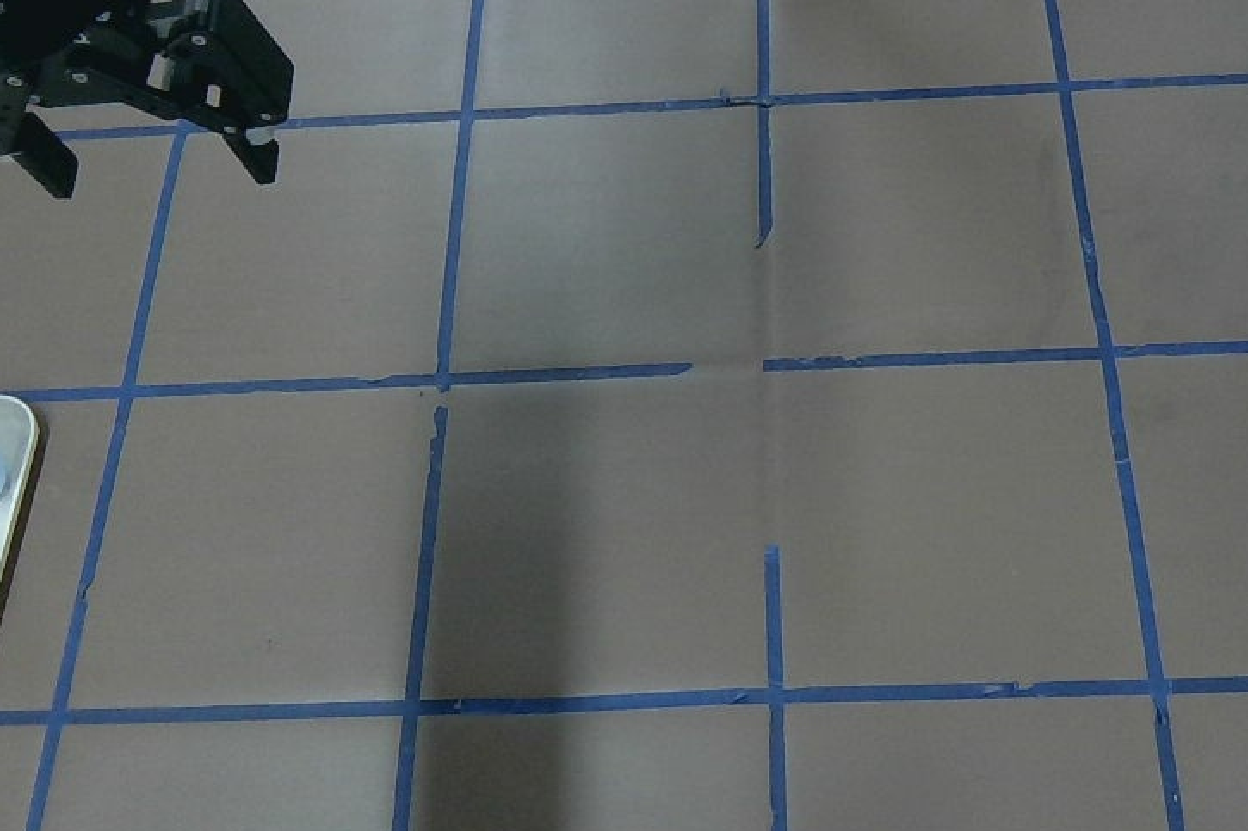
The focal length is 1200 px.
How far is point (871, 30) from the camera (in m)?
1.002
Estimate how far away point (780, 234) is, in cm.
93.0
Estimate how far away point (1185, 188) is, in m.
0.927
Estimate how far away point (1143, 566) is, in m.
0.808
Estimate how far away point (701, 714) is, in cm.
78.3
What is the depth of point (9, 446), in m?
0.885
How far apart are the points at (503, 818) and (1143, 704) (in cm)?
41.6
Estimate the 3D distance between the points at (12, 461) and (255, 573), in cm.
20.9
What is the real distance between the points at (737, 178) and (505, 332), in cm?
21.9
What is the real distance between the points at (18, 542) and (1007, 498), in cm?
70.2
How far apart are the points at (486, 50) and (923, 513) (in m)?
0.541
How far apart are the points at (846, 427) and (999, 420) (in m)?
0.109
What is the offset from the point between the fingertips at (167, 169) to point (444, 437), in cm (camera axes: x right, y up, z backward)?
4.1, -13.5, -33.4
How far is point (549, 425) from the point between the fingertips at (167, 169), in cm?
37.6
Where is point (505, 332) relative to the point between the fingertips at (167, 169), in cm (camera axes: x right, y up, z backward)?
7.8, -5.7, -37.0
